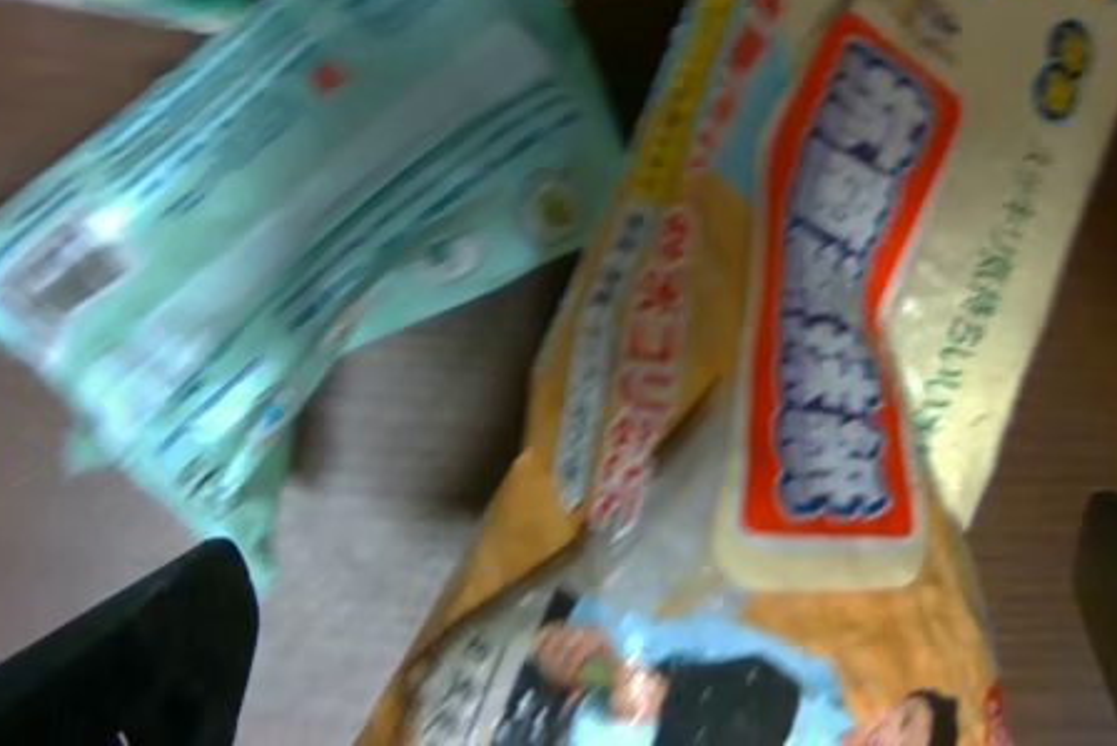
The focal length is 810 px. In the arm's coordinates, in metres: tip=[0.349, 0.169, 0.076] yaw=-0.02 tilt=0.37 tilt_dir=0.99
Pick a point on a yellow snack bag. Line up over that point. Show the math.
Yellow snack bag: at (711, 595)
Where the gripper would land: (613, 539)
Error right in the image ≈ 0.013 m
Error up in the image ≈ -0.009 m
Image right, in the arm's axes = (cos(yaw), sin(yaw)) = (cos(-0.02), sin(-0.02)) = (1.000, -0.020)
Image up, in the arm's axes = (-sin(yaw), cos(yaw)) = (0.020, 1.000)
Move = error right * image right + error up * image up = 0.013 * (1.000, -0.020) + (-0.009) * (0.020, 1.000) = (0.013, -0.009) m
New position = tip + move = (0.349, 0.169) + (0.013, -0.009) = (0.362, 0.160) m
Length of the move = sqrt(0.013^2 + (-0.009)^2) = 0.016 m
Lined up before the move (within 0.02 m)? 0.016 < 0.02, so yes
